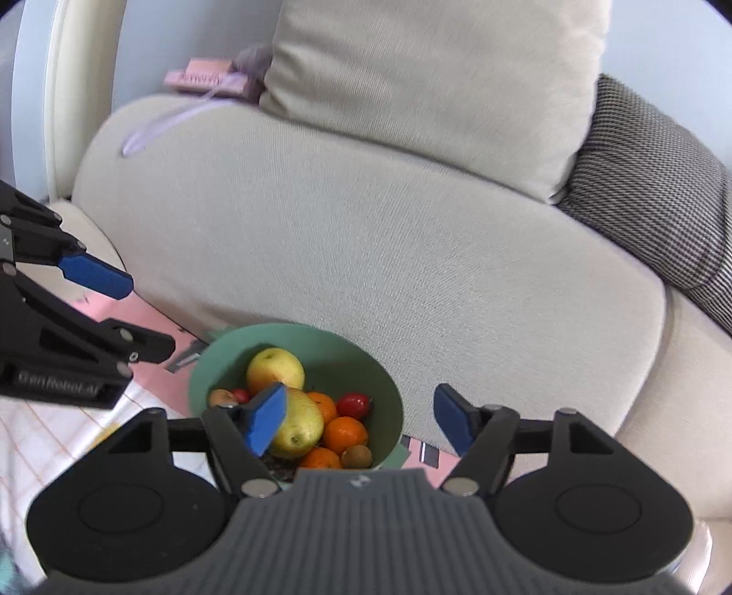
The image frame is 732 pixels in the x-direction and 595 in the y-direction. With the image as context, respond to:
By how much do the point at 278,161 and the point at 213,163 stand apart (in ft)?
0.30

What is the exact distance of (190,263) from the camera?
0.40 m

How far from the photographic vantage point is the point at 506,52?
272 millimetres

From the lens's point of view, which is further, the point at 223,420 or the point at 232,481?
the point at 223,420

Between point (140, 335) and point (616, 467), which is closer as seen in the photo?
point (616, 467)

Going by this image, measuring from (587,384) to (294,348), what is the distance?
33.7 centimetres

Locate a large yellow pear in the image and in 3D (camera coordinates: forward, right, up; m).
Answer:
[300, 424], at (0.268, -0.050, -0.096)

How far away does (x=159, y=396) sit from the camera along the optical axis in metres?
0.31

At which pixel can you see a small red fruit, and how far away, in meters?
[353,405], 0.341 meters

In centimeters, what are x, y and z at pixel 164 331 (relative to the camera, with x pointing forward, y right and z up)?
(40.4, -26.1, -3.3)

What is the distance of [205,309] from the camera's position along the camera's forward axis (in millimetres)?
404

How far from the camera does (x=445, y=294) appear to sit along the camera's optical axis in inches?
13.30

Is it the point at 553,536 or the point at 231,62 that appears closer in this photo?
the point at 553,536

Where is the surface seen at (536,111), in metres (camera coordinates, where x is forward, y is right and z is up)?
(0.297, 0.193, 0.214)

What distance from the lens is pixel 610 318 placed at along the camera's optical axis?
31.0 centimetres

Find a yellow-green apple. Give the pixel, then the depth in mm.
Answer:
(275, 369), 323 mm

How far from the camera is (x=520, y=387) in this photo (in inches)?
13.29

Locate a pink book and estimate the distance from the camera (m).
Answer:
(201, 78), 0.413 m

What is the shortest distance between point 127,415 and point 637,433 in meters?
0.61

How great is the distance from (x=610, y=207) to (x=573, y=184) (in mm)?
55

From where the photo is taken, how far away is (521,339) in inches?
12.94
